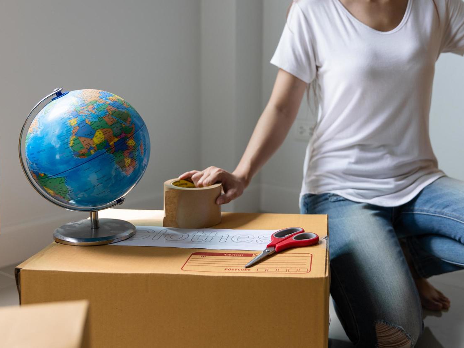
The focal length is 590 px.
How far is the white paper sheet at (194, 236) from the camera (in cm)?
107.2
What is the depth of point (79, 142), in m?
0.98
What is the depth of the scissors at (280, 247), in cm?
102.5
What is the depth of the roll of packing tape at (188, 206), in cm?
114.6
